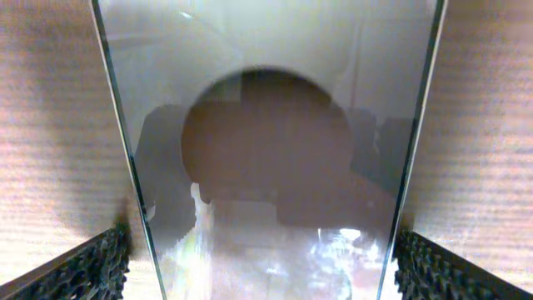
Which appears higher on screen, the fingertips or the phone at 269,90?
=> The phone at 269,90.
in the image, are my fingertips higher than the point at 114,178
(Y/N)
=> N.
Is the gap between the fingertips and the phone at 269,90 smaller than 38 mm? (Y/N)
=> N.
